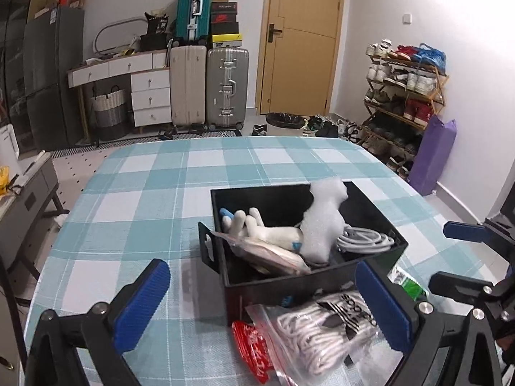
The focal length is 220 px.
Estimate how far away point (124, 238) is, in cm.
24.3
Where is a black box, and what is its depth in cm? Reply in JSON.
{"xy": [281, 206], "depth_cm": 25.3}
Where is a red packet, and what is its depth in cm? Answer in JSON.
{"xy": [251, 344], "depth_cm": 14.2}
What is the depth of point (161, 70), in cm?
143.3
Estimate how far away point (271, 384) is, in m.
0.131
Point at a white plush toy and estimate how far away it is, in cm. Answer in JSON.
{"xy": [323, 222], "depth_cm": 20.1}
